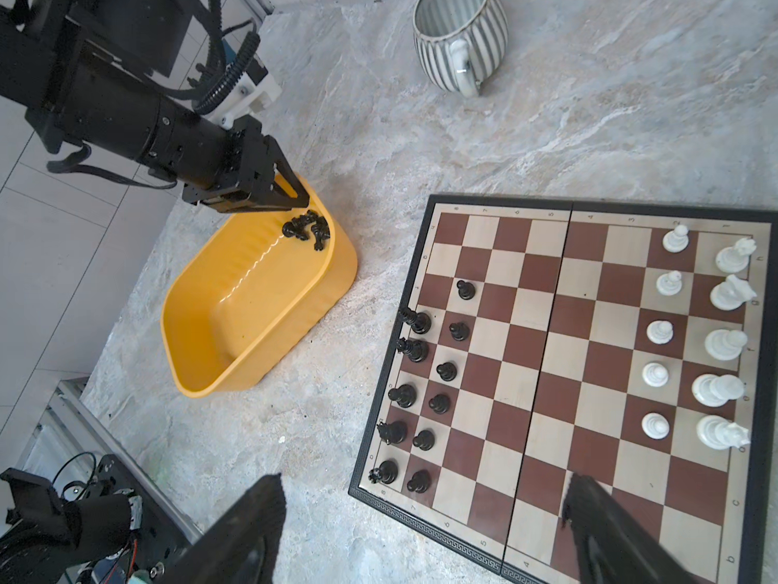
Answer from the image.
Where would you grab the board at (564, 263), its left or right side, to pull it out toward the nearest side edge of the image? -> Right
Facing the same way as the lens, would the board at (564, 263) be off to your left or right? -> Right
